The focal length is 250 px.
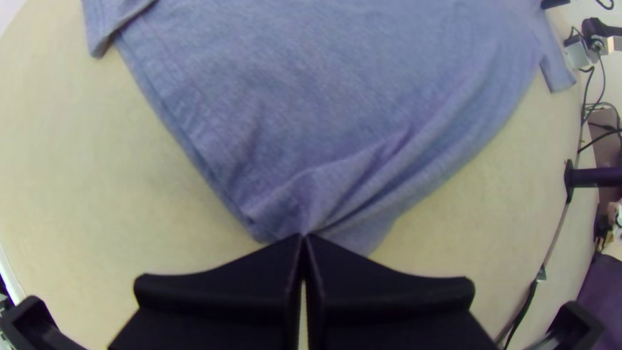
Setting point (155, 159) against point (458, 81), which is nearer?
point (155, 159)

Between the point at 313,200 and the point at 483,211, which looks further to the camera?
the point at 483,211

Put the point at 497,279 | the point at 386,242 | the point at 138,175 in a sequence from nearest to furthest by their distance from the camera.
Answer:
the point at 138,175 → the point at 386,242 → the point at 497,279

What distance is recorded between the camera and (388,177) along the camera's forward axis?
147mm

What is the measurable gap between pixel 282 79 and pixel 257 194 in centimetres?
7.3

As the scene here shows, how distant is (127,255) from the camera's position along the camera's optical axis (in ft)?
0.408

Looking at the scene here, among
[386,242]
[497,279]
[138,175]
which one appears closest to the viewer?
[138,175]

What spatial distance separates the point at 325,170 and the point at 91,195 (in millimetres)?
161

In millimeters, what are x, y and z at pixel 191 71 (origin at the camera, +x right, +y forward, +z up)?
(-76, 137, 66)

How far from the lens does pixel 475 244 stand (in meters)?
0.172

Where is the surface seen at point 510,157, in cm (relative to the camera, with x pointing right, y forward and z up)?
(19.6, 18.5, 1.7)

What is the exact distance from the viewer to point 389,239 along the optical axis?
155 mm

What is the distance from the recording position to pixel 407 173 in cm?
15.2

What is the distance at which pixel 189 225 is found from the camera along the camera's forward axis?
0.439 feet

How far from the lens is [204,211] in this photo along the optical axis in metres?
0.136

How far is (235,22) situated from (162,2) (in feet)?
0.230

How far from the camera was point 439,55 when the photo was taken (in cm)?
17.0

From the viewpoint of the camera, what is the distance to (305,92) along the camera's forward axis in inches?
5.88

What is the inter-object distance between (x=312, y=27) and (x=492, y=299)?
293 mm

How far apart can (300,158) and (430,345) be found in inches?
4.81

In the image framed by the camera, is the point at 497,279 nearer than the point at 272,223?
No

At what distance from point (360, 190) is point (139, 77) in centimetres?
16.4

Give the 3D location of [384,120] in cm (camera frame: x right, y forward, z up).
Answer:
(4.9, 15.8, 3.6)
